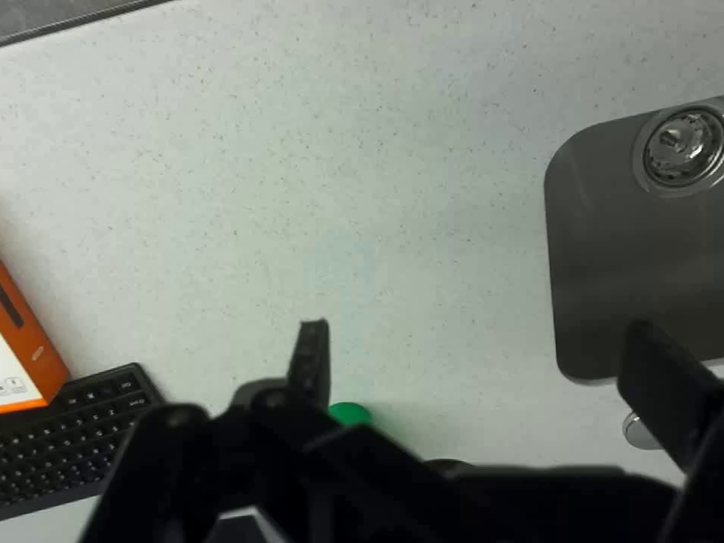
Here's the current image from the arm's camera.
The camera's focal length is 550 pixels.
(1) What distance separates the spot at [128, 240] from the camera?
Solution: 46.3 cm
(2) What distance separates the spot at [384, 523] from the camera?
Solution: 8.0 cm
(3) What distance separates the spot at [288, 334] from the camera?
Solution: 51.2 cm
